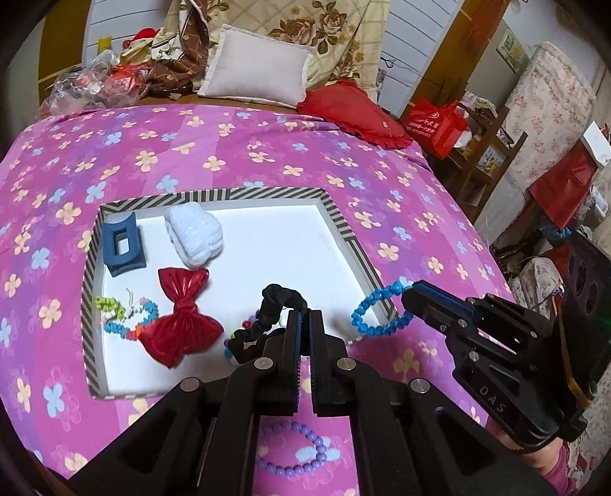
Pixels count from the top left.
**Question:** Pick the nearer of the black scrunchie near (x=268, y=310) and the striped-rim white tray near (x=341, y=223).
Options: the black scrunchie | the striped-rim white tray
**Answer:** the black scrunchie

**Question:** The white scrunchie near (x=194, y=233) — depth?
Options: 17 inches | 3 inches | 5 inches | 9 inches
**Answer:** 9 inches

**Question:** Is the red cushion near (x=352, y=113) at a shallower depth than the red bow near (x=183, y=321)?
Options: Yes | No
**Answer:** No

**Question:** How far off is the white pillow near (x=256, y=69) from whoever took this picture?
Options: 14 inches | 27 inches
**Answer:** 27 inches

**Question:** What distance is there between the spot at (x=150, y=136) and the red bow near (x=183, y=321)?
Options: 33 inches | 17 inches
**Answer:** 17 inches

**Question:** Measure how much further back the spot at (x=150, y=136) is relative to the spot at (x=183, y=347).
Options: 15 inches | 26 inches | 8 inches
**Answer:** 8 inches

